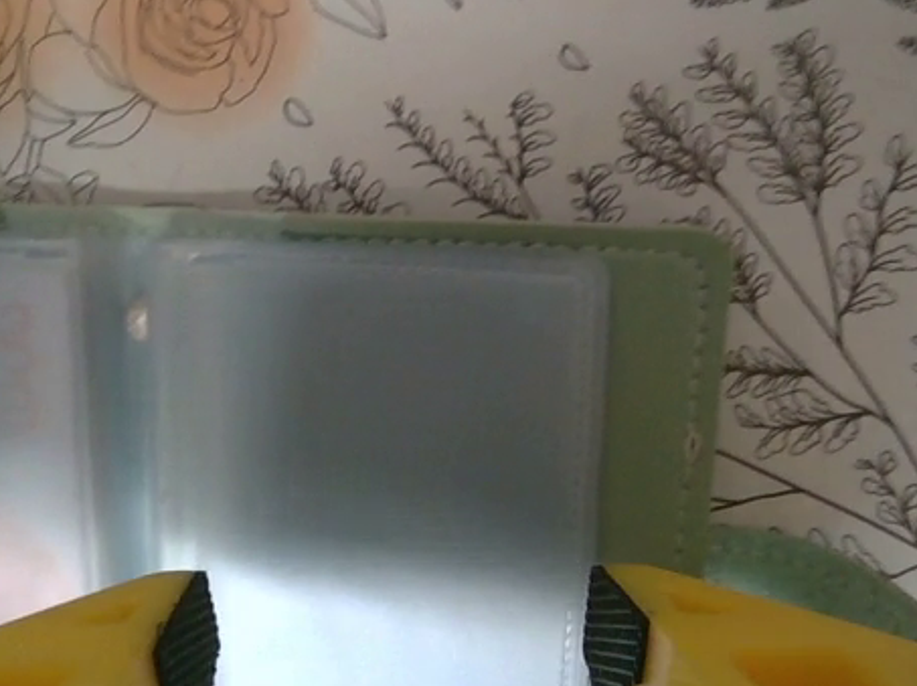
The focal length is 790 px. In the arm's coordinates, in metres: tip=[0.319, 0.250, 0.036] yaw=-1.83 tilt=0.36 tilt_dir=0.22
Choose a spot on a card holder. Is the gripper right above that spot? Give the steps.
Card holder: pixel (660, 405)
Going straight down, the gripper lands at: (421, 542)
Error right in the picture ≈ 0.032 m
Error up in the picture ≈ 0.020 m
Picture right, in the arm's axes = (cos(yaw), sin(yaw)) = (cos(-1.83), sin(-1.83)) = (-0.256, -0.967)
Picture up, in the arm's axes = (-sin(yaw), cos(yaw)) = (0.967, -0.256)
Move = error right * picture right + error up * picture up = 0.032 * (-0.256, -0.967) + 0.020 * (0.967, -0.256) = (0.011, -0.036) m
New position = tip + move = (0.319, 0.250) + (0.011, -0.036) = (0.330, 0.214) m
Distance to move = sqrt(0.011^2 + (-0.036)^2) = 0.038 m
Lined up (within 0.02 m)? 0.038 >= 0.02, so no
